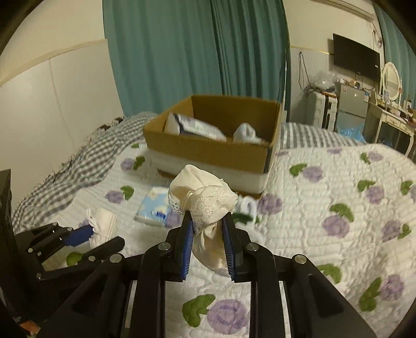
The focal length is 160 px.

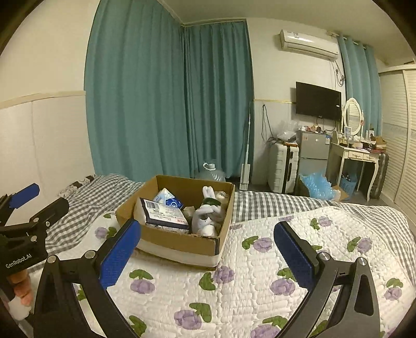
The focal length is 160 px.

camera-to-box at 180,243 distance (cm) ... 25
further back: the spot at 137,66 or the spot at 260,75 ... spot at 260,75
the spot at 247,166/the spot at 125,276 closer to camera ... spot at 125,276
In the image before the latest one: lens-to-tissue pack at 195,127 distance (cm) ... 27
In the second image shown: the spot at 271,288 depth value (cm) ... 22
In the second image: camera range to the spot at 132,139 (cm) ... 111
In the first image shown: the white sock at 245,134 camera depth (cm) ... 28
